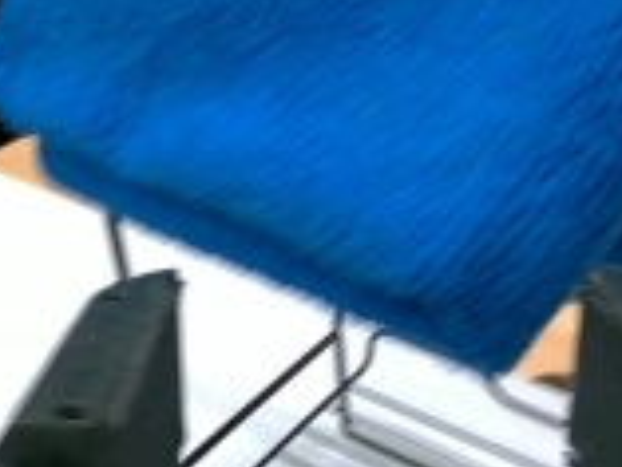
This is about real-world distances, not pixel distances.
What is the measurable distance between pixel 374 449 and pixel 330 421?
0.029m

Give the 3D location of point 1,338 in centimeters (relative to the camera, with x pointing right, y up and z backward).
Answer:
(-18.3, -6.3, -50.6)

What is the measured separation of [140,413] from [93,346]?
0.033 ft

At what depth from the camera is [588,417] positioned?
0.099 metres

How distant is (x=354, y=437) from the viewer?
16.31 inches

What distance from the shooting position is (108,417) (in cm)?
7.1

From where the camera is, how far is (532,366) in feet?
1.512

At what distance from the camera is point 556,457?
39.4cm

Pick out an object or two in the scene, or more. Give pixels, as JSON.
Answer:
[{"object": "towel", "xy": [398, 57]}]

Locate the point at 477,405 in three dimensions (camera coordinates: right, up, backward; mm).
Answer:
(83, -86, -427)

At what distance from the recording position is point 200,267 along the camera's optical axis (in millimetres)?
555

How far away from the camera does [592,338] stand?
97mm

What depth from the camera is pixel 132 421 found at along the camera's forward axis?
75 mm
